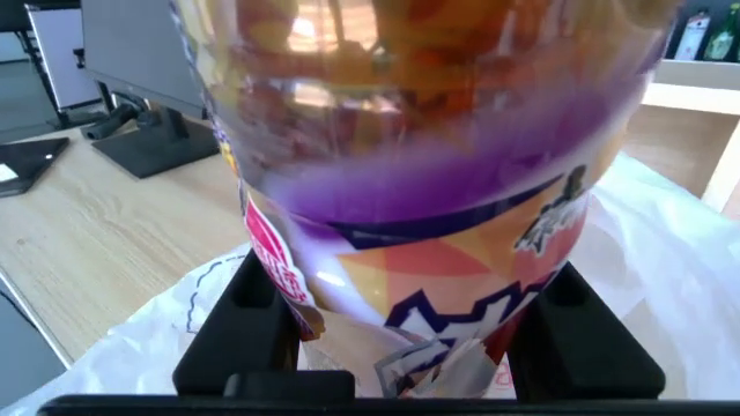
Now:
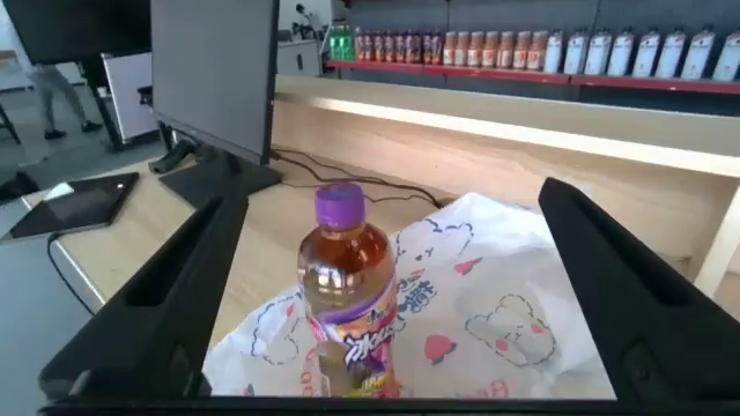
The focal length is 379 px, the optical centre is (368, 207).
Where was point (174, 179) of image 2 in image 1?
[109, 144]
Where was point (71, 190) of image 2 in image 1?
out of view
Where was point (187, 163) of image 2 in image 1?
[128, 129]
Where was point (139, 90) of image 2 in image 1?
[75, 52]
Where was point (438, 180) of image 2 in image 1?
hidden
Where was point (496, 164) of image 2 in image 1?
hidden
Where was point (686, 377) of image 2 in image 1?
on the gripper
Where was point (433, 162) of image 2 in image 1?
hidden
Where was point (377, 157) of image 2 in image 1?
hidden
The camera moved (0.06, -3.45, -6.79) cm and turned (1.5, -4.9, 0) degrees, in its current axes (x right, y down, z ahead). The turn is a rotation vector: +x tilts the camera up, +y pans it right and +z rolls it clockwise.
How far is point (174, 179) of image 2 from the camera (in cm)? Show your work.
Match in image 1: (109, 144)
Lens distortion: small
With the camera's turn undone = (109, 144) rotated by (-1.5, 4.9, 0) degrees = (155, 157)
Disparity in y = 157 − 179 = -22 px
Pixels from centre = 157 − 207 = -50 px
Depth = (focal length × move down − pixels from centre × move ahead) ÷ disparity = (379 × (-3.45) − (-50) × (-6.79)) ÷ (-22) = (-1307.55 − 339.5) ÷ (-22) = -1647.05 ÷ (-22) = 74.9 cm
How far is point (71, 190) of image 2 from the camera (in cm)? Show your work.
Match in image 1: out of view, so can't triangulate
Depth by eye ≈ 76.2 cm
